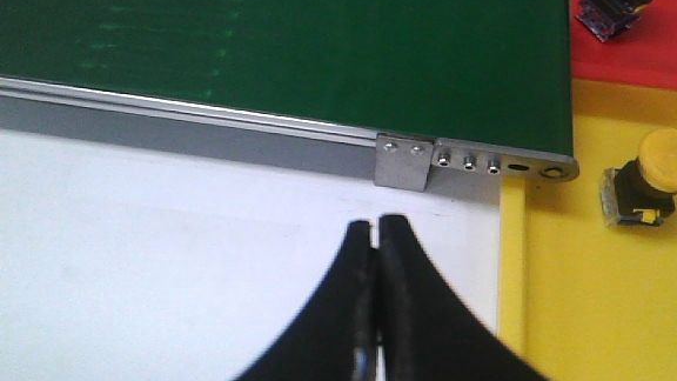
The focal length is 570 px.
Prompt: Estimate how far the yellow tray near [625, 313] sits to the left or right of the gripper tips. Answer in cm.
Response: right 14.5 centimetres

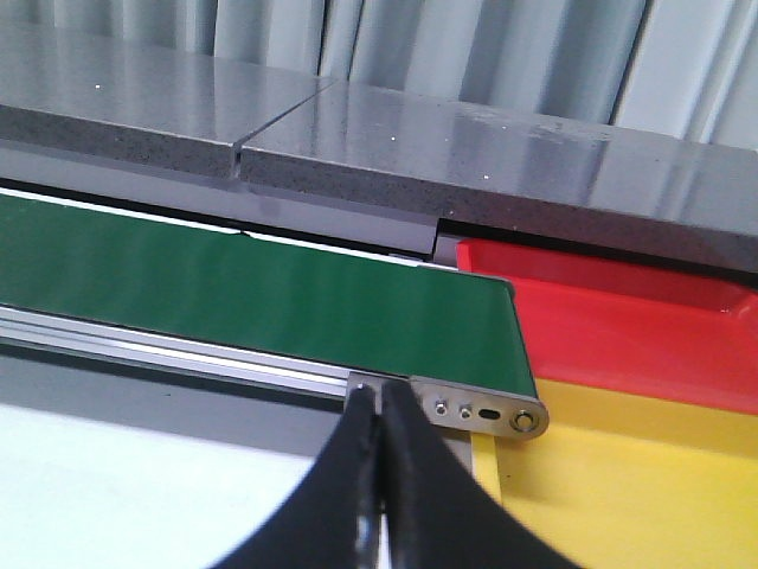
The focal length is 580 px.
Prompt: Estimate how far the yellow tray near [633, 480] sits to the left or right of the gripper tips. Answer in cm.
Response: right 16.1 centimetres

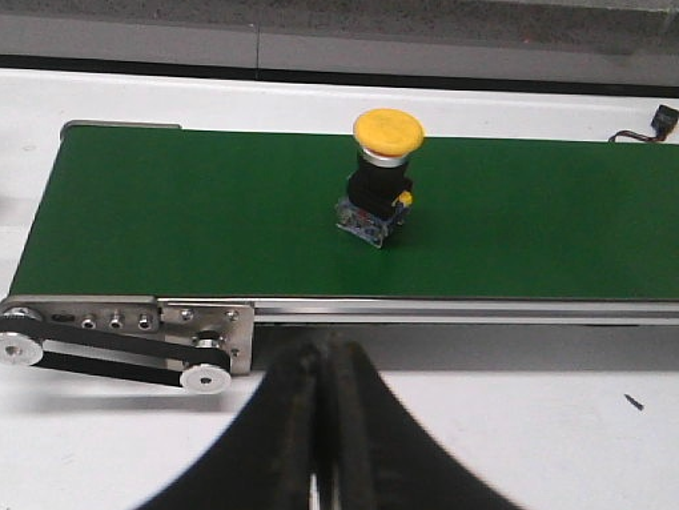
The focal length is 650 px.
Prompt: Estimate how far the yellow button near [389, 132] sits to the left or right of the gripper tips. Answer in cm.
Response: right 4.3 centimetres

